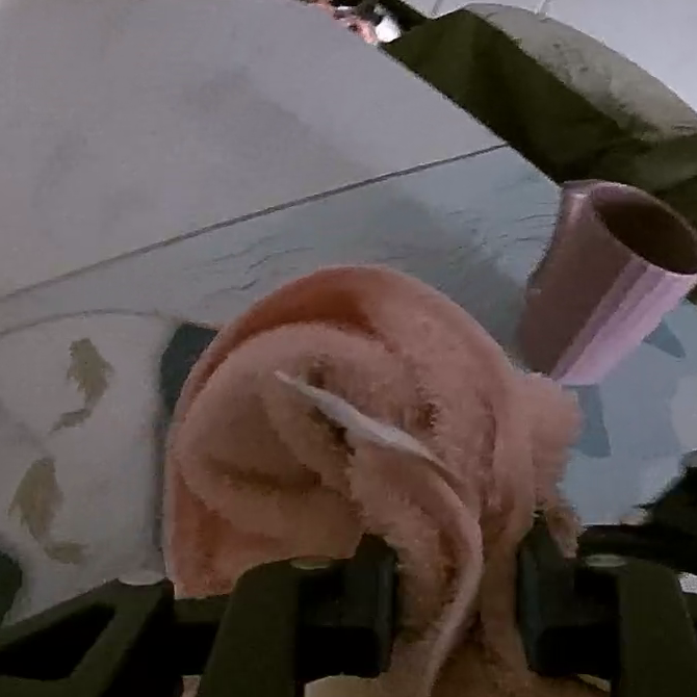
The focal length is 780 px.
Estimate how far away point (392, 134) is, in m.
0.579
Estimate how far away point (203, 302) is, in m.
0.385
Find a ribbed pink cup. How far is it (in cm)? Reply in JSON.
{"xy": [622, 259], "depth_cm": 38.3}
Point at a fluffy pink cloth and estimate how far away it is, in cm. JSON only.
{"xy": [264, 480], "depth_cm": 15.2}
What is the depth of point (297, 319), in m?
0.152
